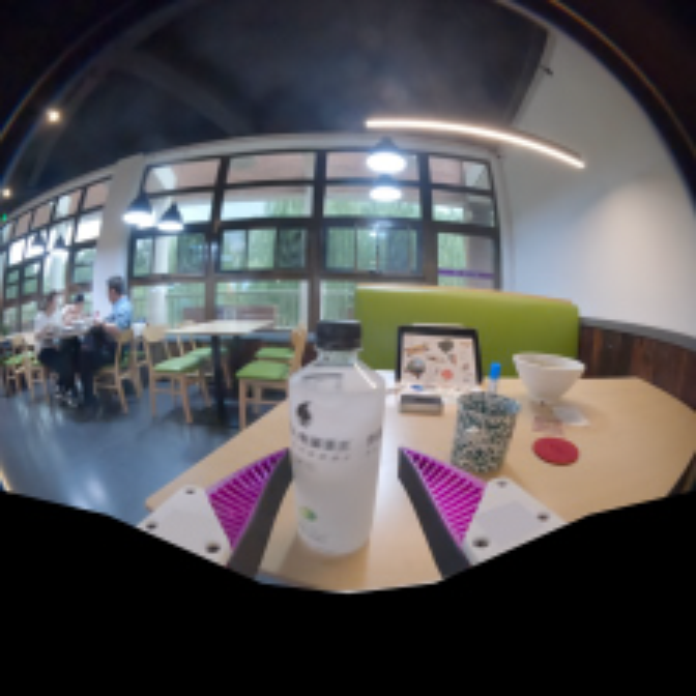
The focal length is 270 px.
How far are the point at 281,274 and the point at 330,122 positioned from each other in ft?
6.800

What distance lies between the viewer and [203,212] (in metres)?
2.886

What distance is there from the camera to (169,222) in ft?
6.917

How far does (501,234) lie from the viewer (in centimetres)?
279.1

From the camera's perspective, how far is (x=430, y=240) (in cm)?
305.3

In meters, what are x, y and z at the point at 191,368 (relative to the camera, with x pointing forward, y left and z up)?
(2.008, 1.338, -0.183)

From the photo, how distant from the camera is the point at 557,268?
1.703m

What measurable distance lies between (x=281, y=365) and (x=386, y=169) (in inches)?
74.34

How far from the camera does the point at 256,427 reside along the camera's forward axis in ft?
1.366

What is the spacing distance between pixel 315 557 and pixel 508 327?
1.392m

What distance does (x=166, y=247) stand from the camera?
2.959m

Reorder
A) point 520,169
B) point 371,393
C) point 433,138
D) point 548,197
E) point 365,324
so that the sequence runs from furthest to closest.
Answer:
point 433,138
point 520,169
point 548,197
point 365,324
point 371,393

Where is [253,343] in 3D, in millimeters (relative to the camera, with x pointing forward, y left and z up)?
(3027, 1122, 37)

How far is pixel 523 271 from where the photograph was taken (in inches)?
96.34

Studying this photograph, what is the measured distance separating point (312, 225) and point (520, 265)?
8.236 ft

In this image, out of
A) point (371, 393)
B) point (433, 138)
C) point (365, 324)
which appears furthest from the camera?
point (433, 138)

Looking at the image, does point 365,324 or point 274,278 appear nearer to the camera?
point 365,324

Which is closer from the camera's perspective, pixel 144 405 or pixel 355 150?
pixel 144 405

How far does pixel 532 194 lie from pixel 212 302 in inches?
155.00

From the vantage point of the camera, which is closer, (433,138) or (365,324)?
(365,324)

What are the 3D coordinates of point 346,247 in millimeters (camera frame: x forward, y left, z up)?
(3133, 40, 1201)

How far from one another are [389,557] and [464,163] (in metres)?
4.032

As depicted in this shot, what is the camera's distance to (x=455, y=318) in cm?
129.3
